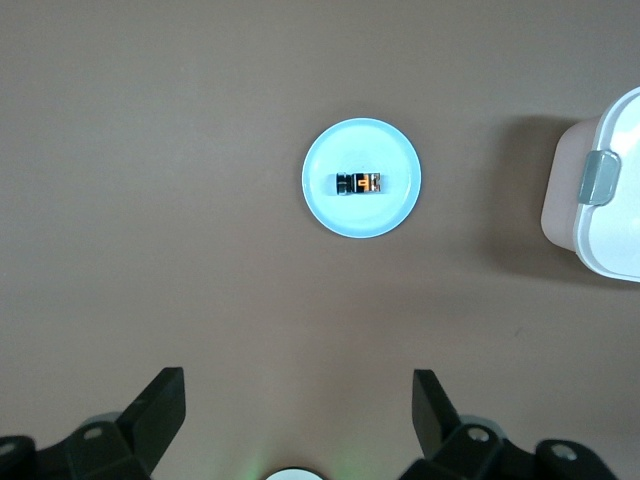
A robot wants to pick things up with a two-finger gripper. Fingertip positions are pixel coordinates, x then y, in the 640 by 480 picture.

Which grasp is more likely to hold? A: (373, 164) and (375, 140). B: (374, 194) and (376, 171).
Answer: B

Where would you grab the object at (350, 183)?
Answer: [[357, 168], [357, 198]]

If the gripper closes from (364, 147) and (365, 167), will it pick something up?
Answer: No

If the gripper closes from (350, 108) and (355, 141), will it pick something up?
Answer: Yes

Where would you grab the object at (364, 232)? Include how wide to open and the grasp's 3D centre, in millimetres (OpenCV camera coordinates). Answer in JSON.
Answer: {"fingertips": [[389, 199], [413, 222]], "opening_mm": 54, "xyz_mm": [125, -54, 625]}

